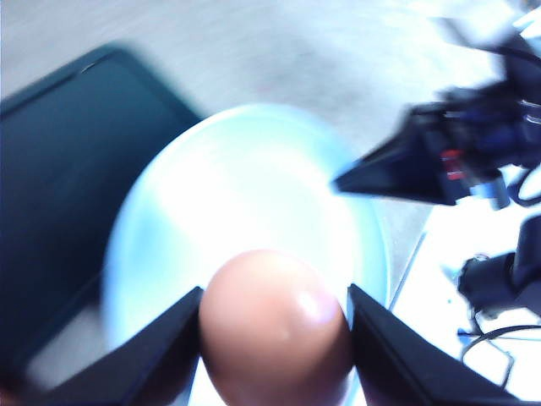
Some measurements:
<question>Let me know the depth of the point at 65,218. (in centimeters)</question>
<answer>30.1 cm</answer>
<question>What's the depth of the point at 305,97 in this frame (centimeters)?</question>
<answer>46.2 cm</answer>
<question>What distance separates the point at 204,309 from the camera (centimeters)?</question>
<answer>10.0 cm</answer>
